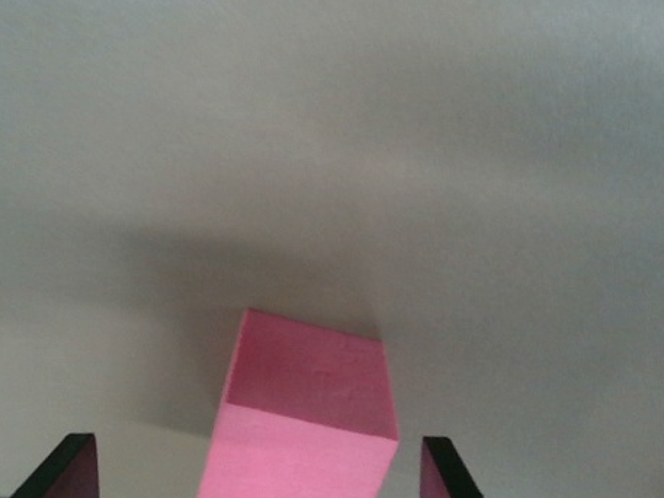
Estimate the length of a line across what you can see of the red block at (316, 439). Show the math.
Physical size: about 6.0 cm
Opposite edges: (216, 415), (393, 458)
Size in the image = sqrt((393 - 216)^2 + (458 - 415)^2) = 182 px
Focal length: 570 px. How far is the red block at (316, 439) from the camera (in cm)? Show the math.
Depth = focal length * physical size / size in the image = 570 * 6.0 / 182 = 18.8 cm
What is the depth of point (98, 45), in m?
0.196
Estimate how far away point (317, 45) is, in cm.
19.1
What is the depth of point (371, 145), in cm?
20.4
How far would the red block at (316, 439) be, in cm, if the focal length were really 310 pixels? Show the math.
Depth = focal length * physical size / size in the image = 310 * 6.0 / 182 = 10.2 cm
